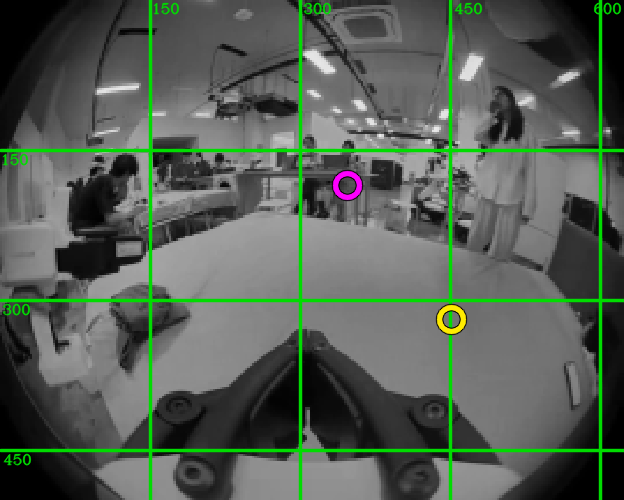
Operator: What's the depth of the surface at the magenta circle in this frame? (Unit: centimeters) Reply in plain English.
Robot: About 228 cm.
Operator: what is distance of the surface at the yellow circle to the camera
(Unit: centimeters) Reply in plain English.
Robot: Roughly 35 cm from the viewpoint.
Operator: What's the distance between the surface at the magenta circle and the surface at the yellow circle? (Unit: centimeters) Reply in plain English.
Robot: It comes to 218 cm.
